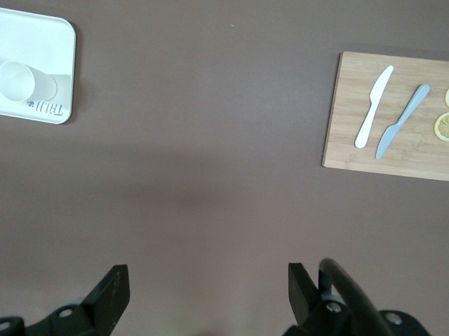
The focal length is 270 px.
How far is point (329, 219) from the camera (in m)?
0.618
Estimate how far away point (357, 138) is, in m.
0.567
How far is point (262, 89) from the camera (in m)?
0.576
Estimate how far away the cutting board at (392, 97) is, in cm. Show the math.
Actual span ≈ 23.8 cm
Edge pixels: (385, 173), (397, 56)
Apparent span = sqrt((397 - 385)^2 + (173 - 56)^2) = 118 px
Depth = focal length * actual span / apparent span = 270 * 23.8 / 118 = 54.5 cm
